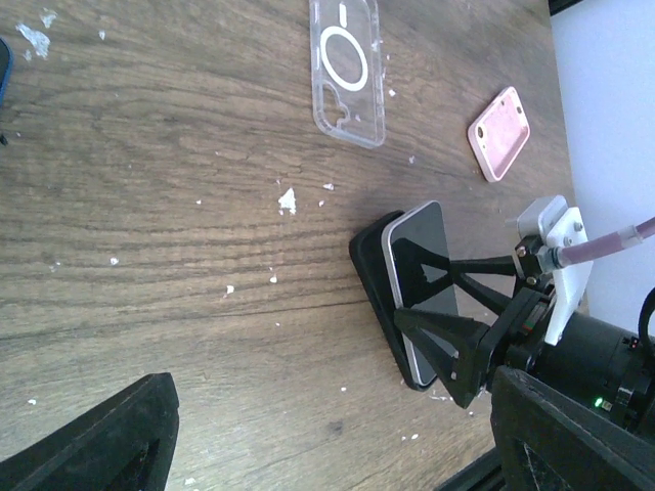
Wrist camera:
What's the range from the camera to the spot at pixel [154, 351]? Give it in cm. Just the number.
21.8
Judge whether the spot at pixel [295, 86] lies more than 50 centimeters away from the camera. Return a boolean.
false
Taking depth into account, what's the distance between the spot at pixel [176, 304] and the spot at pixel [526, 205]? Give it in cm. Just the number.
49.9
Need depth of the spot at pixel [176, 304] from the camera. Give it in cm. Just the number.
22.9
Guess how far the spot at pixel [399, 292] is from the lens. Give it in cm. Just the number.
30.8
